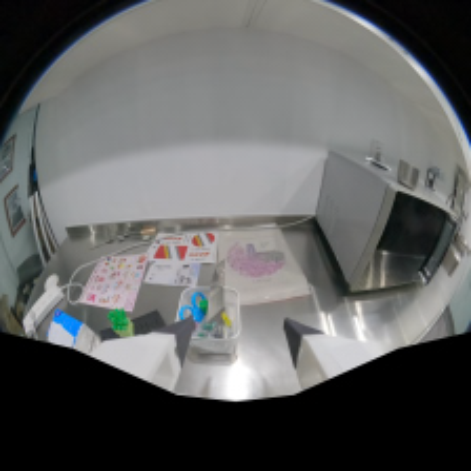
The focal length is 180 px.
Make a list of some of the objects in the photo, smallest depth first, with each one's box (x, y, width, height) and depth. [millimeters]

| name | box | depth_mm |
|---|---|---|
| clear plastic container | [177, 286, 65, 69] | 252 |
| blue scissors | [179, 292, 27, 30] | 280 |
| pink sticker sheet | [80, 254, 67, 57] | 431 |
| drawing on white paper | [227, 244, 59, 34] | 521 |
| red and white card | [147, 231, 72, 34] | 570 |

